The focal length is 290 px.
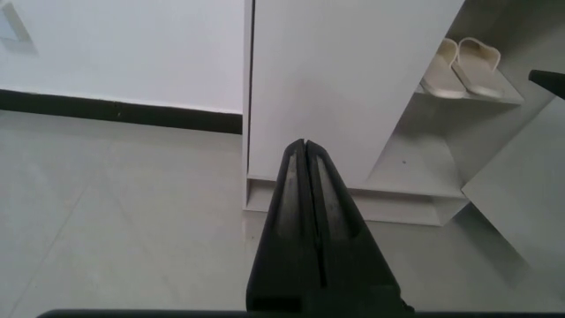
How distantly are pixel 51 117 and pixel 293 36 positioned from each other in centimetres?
54.7

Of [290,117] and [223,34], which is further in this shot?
[223,34]

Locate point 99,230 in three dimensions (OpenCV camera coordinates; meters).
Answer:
(-0.278, 0.105, 0.438)

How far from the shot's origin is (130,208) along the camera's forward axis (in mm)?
464

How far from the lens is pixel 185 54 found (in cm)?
47.5

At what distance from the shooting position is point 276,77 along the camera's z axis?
11.42 inches

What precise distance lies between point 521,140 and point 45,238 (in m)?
0.661

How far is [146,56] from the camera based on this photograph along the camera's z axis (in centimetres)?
47.7

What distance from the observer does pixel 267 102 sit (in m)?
0.312

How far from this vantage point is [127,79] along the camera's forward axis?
19.95 inches

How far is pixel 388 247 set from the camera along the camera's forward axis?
48.1 centimetres

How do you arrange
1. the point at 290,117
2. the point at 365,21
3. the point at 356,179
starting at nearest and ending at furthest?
the point at 365,21 → the point at 290,117 → the point at 356,179

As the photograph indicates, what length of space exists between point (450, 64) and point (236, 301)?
0.433 meters

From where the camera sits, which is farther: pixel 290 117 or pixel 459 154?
pixel 459 154

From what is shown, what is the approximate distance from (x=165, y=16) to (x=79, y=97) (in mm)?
244

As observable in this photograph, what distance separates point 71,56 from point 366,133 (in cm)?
49.4

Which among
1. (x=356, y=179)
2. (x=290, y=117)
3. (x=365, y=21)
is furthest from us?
(x=356, y=179)

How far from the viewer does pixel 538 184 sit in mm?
332

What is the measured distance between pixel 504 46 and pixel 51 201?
713 millimetres

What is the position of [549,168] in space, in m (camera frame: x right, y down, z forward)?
(0.302, 0.007, 0.319)

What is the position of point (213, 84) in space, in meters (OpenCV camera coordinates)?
(-0.120, -0.138, 0.513)

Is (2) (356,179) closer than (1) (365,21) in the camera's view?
No

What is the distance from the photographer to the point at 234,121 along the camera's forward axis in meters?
0.562
